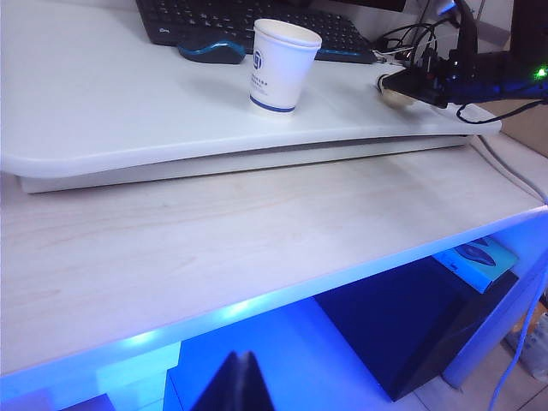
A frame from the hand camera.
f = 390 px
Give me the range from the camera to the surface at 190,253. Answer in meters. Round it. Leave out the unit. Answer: 0.33
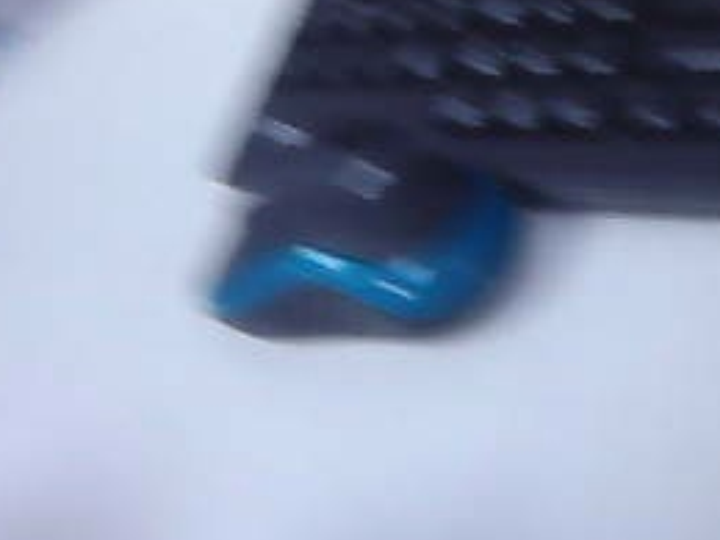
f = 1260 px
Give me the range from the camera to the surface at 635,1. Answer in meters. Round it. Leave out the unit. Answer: 0.36
